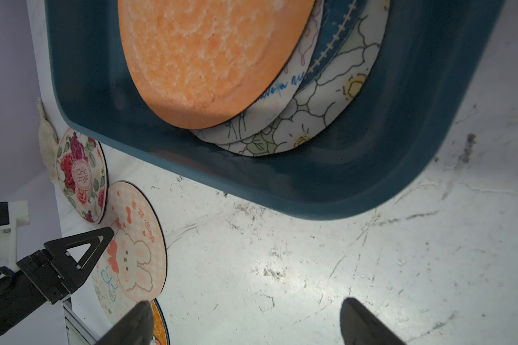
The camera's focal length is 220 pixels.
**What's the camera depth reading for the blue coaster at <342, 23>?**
Approximately 13.7 centimetres.

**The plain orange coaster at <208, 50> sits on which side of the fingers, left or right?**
Left.

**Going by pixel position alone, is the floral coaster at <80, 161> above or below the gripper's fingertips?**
Above.

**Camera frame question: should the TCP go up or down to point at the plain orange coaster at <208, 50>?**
Up.

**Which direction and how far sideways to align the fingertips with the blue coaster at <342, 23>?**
Right by 6.0 centimetres.

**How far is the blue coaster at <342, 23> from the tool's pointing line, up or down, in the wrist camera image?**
Up by 11.3 centimetres.

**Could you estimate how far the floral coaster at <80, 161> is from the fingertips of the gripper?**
Approximately 43.5 centimetres.

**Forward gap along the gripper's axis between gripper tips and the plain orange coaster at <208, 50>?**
Approximately 13.7 centimetres.

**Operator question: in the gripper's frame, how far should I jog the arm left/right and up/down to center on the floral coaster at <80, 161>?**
Left by 30.1 centimetres; down by 4.8 centimetres.

